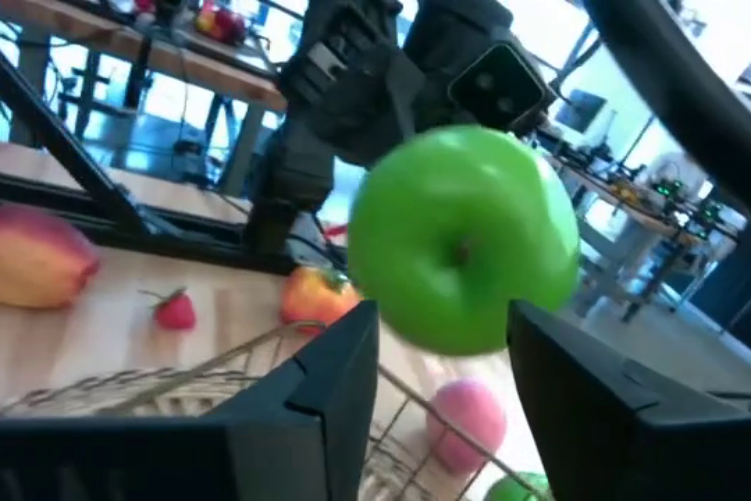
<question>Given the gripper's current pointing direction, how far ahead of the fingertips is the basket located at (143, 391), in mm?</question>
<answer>About 191 mm</answer>
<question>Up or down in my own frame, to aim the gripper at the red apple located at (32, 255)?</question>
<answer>Down</answer>
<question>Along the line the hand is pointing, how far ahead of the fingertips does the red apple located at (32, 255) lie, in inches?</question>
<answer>About 8.7 in</answer>
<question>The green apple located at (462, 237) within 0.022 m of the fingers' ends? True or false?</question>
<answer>False</answer>
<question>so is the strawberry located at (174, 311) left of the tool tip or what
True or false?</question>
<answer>True</answer>
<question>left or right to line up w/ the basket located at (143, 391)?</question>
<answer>Left</answer>
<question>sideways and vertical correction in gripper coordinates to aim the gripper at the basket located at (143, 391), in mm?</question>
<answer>Left by 217 mm, down by 168 mm</answer>
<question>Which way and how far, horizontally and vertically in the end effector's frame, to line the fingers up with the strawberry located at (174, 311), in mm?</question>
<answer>Left by 228 mm, down by 141 mm</answer>
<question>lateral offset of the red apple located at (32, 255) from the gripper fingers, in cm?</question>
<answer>Left by 29.6 cm</answer>
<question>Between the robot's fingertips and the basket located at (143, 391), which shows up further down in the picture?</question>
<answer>The basket located at (143, 391)</answer>
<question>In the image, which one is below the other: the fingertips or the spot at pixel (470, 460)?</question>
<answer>The spot at pixel (470, 460)</answer>
